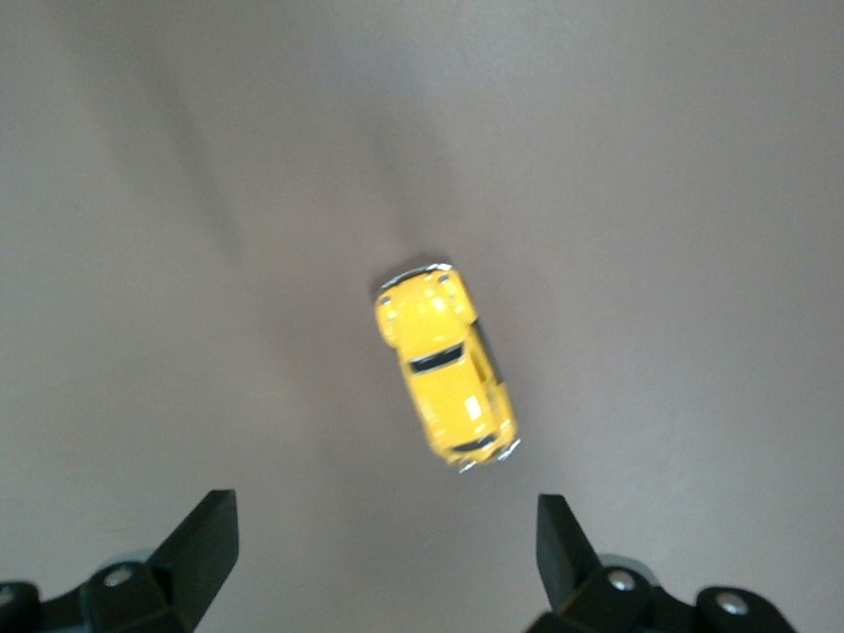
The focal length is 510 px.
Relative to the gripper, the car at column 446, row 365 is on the right.
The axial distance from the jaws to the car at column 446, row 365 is 0.084 metres.
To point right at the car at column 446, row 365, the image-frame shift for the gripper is up.
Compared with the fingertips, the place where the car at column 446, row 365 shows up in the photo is higher.
